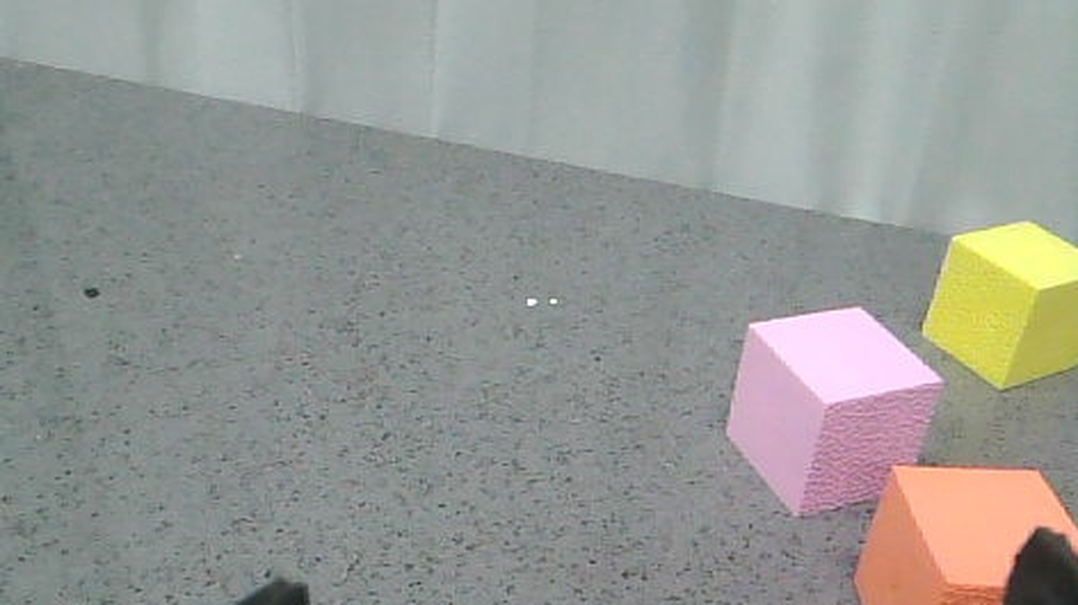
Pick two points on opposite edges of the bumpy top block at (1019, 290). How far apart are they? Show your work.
Real span ≈ 8.9 cm
Edges: (985, 378), (1045, 228)
Span in pixels = √((1045 − 985)² + (378 − 228)²) = 162 px
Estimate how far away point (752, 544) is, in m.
0.446
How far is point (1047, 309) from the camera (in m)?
0.553
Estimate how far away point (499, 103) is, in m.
0.703
